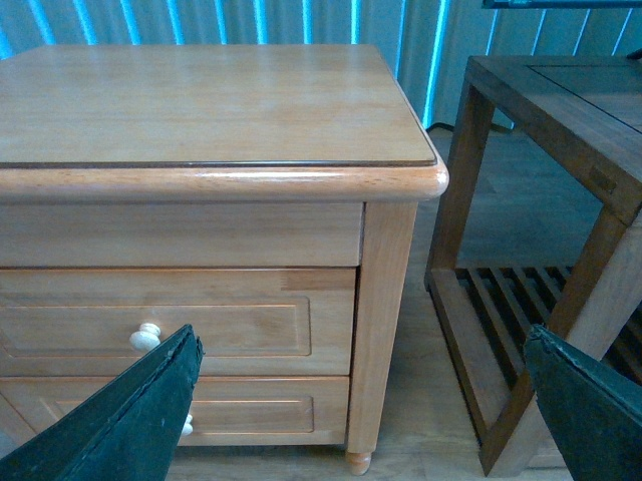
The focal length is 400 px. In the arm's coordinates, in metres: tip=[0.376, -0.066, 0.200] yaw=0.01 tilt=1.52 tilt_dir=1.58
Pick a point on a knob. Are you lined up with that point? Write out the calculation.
Knob: at (143, 340)
Where the gripper would land, going straight down: (349, 416)
Offset right in the picture ≈ -0.163 m
Offset up in the picture ≈ 0.170 m
Picture right, in the arm's axes = (cos(yaw), sin(yaw)) = (cos(0.01), sin(0.01)) = (1.000, 0.010)
Picture up, in the arm's axes = (-sin(yaw), cos(yaw)) = (-0.010, 1.000)
Move = offset right · picture right + offset up · picture up = -0.163 · (1.000, 0.010) + 0.170 · (-0.010, 1.000) = (-0.165, 0.168) m
Goal = tip + move = (0.376, -0.066) + (-0.165, 0.168) = (0.211, 0.102) m
Length of the move = √((-0.165)² + 0.168²) = 0.235 m
Lined up (within 0.02 m)? 0.235 ≥ 0.02, so no
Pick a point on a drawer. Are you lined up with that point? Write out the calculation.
Drawer: at (132, 234)
Where the gripper would land, going straight down: (349, 416)
Offset right in the picture ≈ -0.147 m
Offset up in the picture ≈ 0.175 m
Picture right, in the arm's axes = (cos(yaw), sin(yaw)) = (cos(0.01), sin(0.01)) = (1.000, 0.010)
Picture up, in the arm's axes = (-sin(yaw), cos(yaw)) = (-0.010, 1.000)
Move = offset right · picture right + offset up · picture up = -0.147 · (1.000, 0.010) + 0.175 · (-0.010, 1.000) = (-0.149, 0.174) m
Goal = tip + move = (0.376, -0.066) + (-0.149, 0.174) = (0.227, 0.108) m
Length of the move = √((-0.149)² + 0.174²) = 0.229 m
Lined up (within 0.02 m)? 0.229 ≥ 0.02, so no
